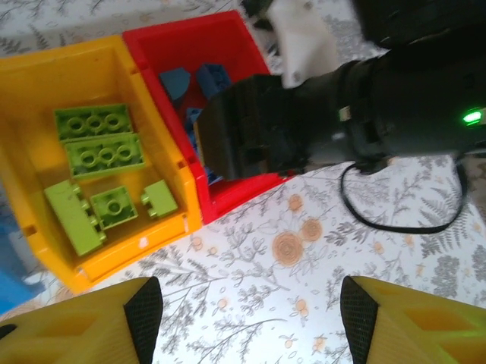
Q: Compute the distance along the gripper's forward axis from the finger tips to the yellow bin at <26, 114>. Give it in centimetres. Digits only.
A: 19.5
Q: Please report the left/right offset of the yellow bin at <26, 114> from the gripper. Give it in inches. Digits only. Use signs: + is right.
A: -7.9
